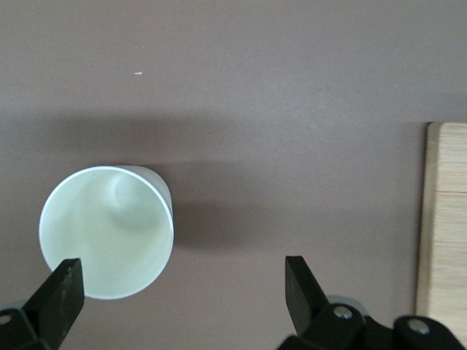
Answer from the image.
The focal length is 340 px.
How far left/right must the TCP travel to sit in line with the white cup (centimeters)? 6.6 to the left
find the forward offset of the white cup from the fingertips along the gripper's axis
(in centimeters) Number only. 10.3
